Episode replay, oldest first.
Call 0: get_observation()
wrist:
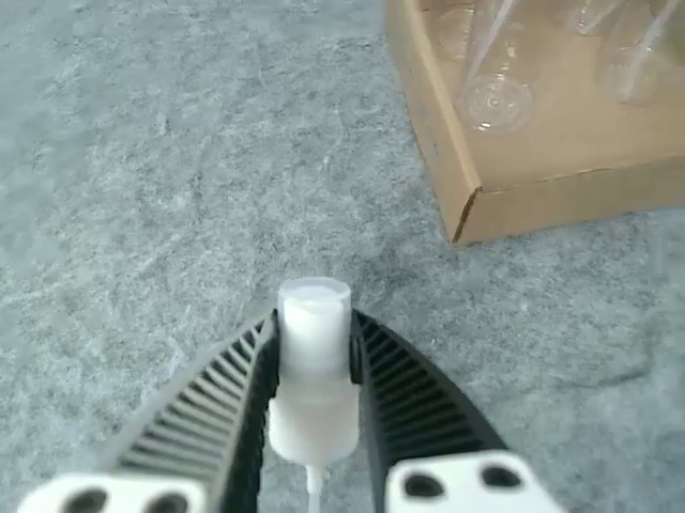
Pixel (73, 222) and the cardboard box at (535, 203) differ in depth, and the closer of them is the cardboard box at (535, 203).
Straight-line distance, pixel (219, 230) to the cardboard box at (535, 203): 5 in.
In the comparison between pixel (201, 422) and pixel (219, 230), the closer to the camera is pixel (201, 422).
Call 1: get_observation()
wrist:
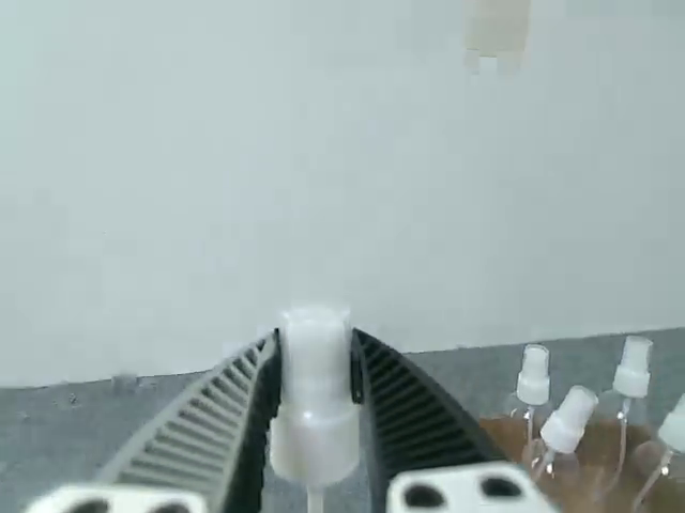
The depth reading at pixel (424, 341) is 25 in.
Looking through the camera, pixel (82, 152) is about 20 in away.
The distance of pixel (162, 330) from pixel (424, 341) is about 13 in.
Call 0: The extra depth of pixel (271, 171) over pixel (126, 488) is 7 in.
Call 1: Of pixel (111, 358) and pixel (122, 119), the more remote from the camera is pixel (111, 358).
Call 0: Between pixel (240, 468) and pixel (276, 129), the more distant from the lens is pixel (276, 129).
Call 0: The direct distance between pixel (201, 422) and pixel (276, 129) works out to 9 in.
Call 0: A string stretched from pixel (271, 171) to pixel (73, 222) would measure 4 in.
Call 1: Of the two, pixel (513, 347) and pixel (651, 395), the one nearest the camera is pixel (651, 395).
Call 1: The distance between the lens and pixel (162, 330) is 23 in.
